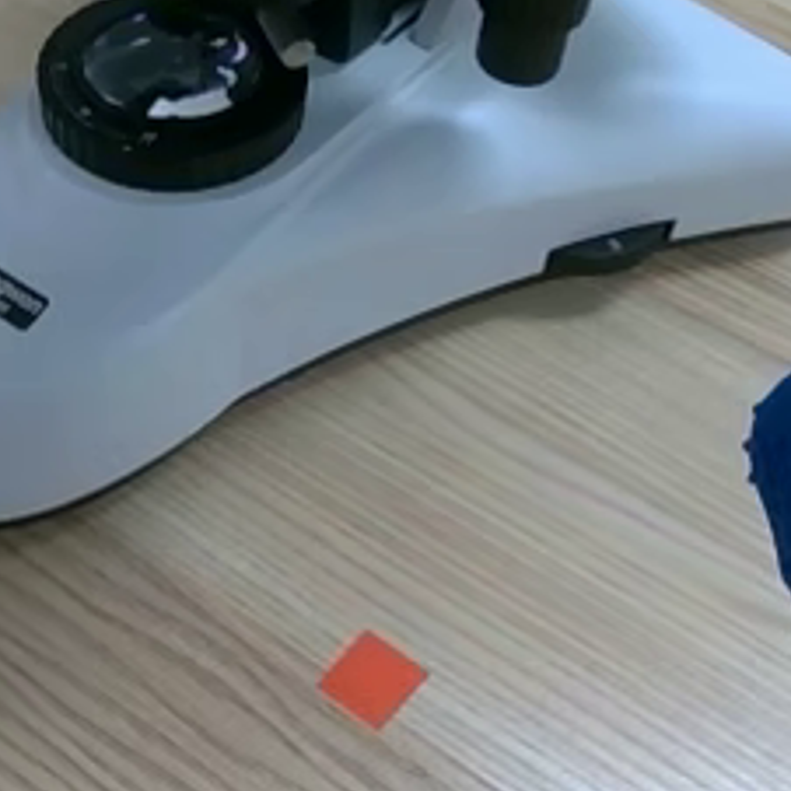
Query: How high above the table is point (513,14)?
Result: 0.109 m.
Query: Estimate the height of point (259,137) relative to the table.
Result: 0.083 m.
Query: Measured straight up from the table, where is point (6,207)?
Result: 0.063 m.
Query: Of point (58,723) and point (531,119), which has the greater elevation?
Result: Point (531,119).
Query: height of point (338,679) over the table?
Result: 0.000 m.
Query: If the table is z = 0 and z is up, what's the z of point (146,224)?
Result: 0.070 m.
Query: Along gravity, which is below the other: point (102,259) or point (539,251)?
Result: Point (539,251).
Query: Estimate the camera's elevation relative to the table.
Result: 0.301 m.
